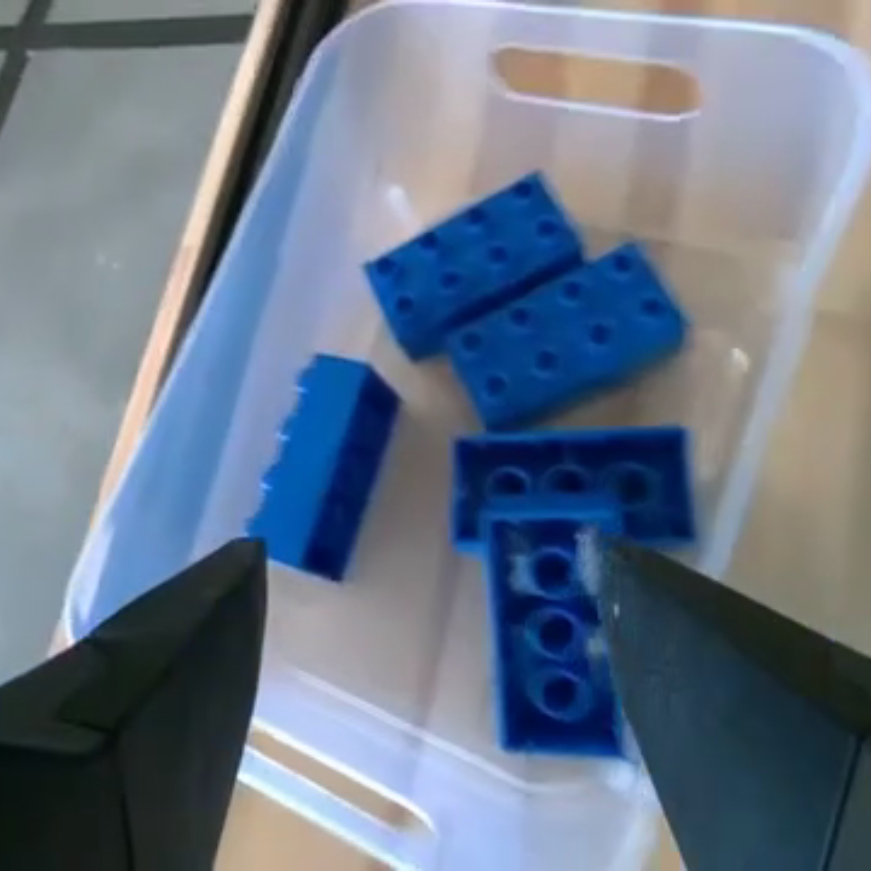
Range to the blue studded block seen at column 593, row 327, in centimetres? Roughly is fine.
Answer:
22 cm
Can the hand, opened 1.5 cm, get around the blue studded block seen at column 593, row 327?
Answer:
No
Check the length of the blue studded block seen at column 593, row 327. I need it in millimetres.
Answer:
61 mm
